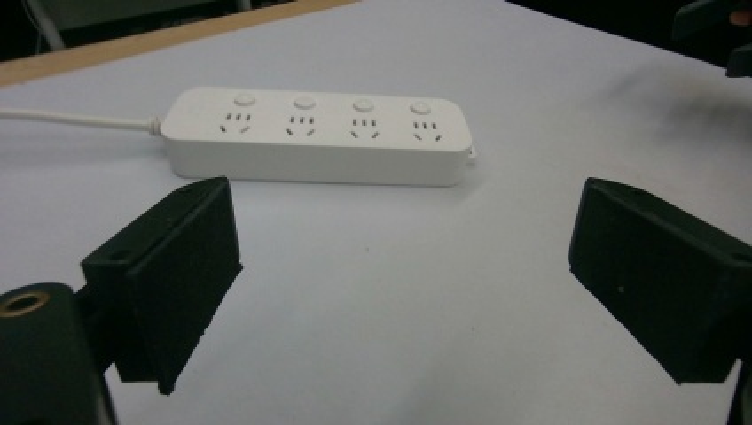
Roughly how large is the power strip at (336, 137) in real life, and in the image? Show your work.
True span ~ 19.9 cm
Edges: (161, 130), (470, 144)
Span in pixels = sqrt((470 - 161)**2 + (144 - 130)**2) = 309 px
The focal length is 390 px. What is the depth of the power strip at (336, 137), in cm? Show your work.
Distance = focal length * true span / span in pixels = 390 * 19.9 / 309 = 25.1 cm
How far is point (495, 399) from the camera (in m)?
0.170
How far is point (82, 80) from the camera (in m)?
0.340
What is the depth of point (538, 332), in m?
0.196
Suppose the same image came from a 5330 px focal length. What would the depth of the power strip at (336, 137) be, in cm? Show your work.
Distance = focal length * true span / span in pixels = 5330 * 19.9 / 309 = 343.3 cm
